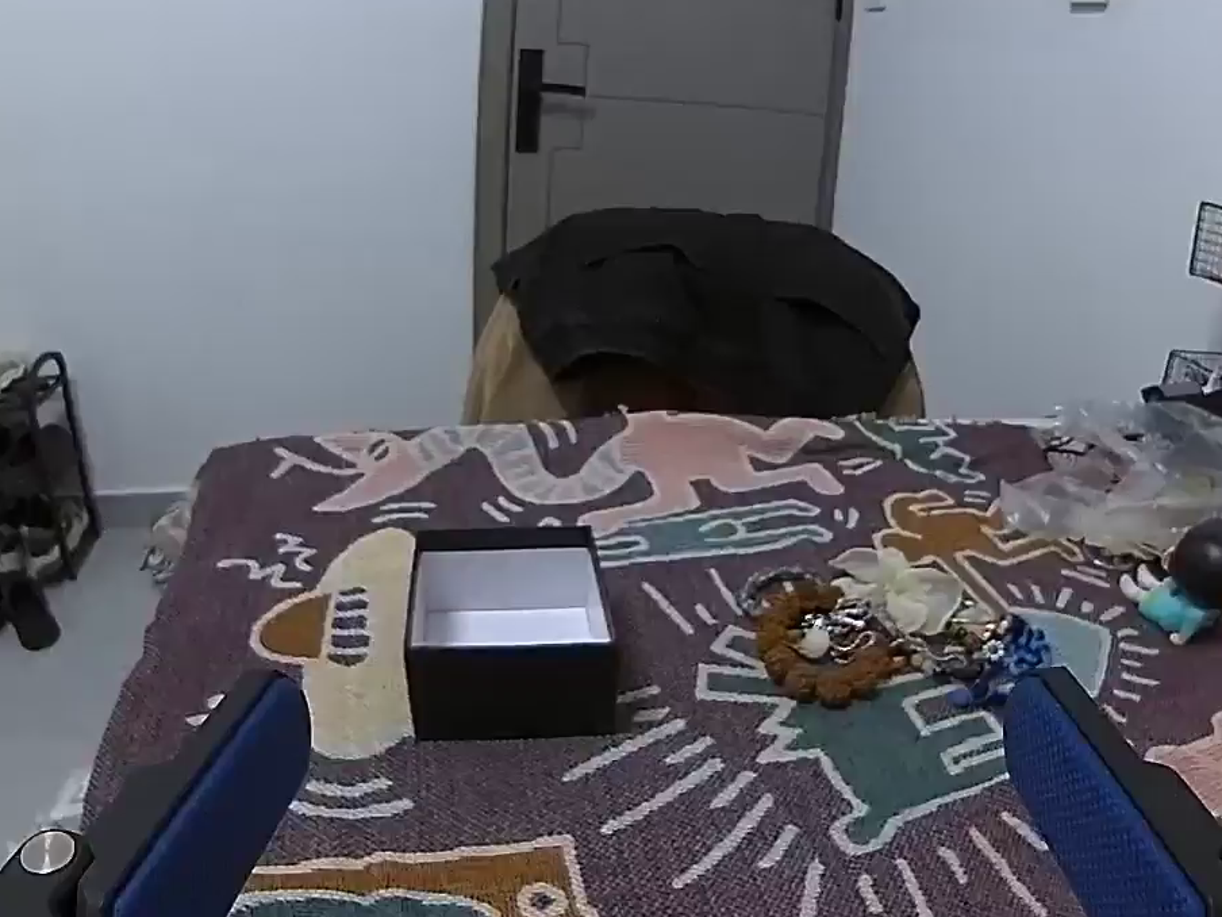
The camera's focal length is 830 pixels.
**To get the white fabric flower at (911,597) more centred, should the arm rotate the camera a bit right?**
yes

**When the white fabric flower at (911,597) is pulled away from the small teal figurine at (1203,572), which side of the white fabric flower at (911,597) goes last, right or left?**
right

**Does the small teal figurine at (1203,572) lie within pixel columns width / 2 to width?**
yes

